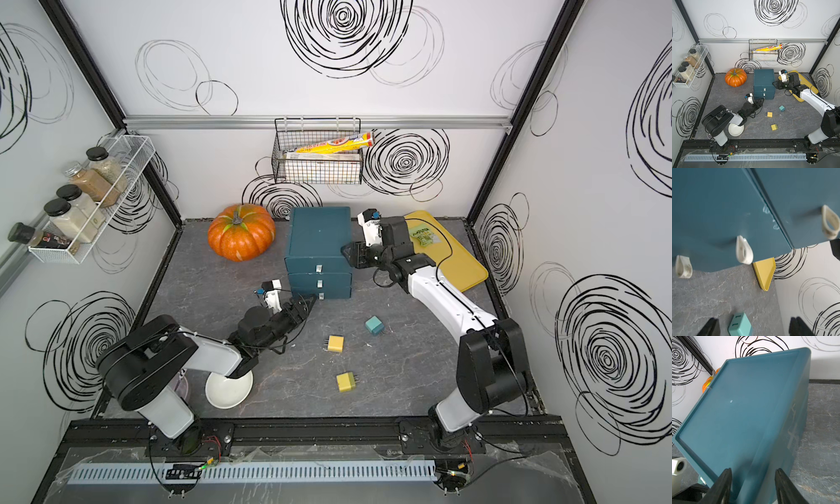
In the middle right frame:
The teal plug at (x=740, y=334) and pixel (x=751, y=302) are 130 millimetres apart.
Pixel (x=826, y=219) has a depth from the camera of 106 millimetres.
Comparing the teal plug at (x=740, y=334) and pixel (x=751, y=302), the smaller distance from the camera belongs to the teal plug at (x=740, y=334).
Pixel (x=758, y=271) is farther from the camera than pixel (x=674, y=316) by 276 millimetres.
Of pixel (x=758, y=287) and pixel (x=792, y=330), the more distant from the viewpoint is pixel (x=758, y=287).
